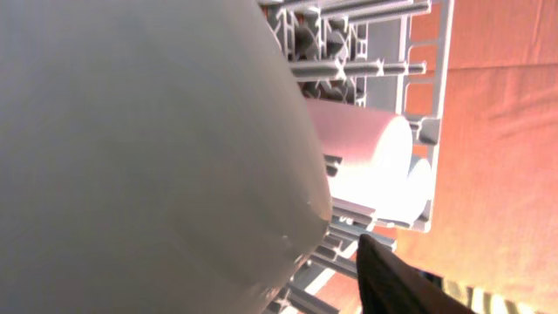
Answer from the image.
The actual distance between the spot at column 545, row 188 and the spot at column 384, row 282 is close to 51.7 centimetres.
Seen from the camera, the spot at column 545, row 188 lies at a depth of 42.1 centimetres.
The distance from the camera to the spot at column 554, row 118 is 39.2 centimetres.
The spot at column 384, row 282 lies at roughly 6.9 centimetres from the camera.
